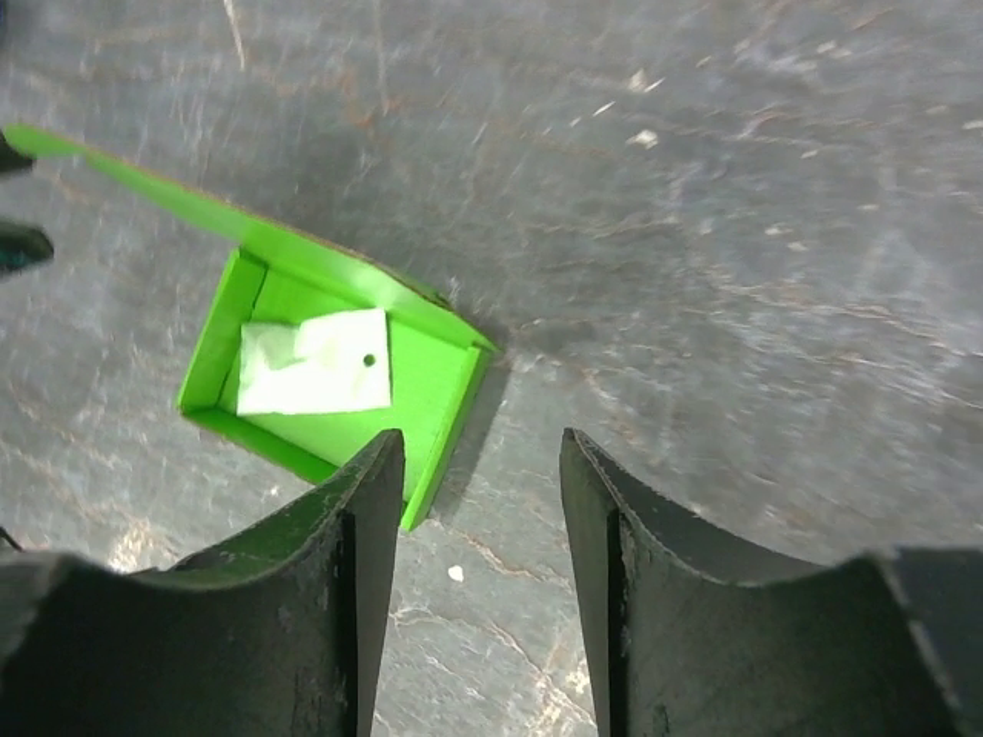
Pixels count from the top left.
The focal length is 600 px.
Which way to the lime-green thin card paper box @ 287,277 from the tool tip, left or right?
Left

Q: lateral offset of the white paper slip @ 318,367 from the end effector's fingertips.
Left: 7.5 cm

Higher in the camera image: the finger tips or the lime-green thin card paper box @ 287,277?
The lime-green thin card paper box @ 287,277

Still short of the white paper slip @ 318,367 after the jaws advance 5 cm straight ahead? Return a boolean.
True

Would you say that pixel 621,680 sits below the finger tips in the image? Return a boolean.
True

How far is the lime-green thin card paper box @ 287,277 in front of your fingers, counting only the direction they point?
13.9 cm

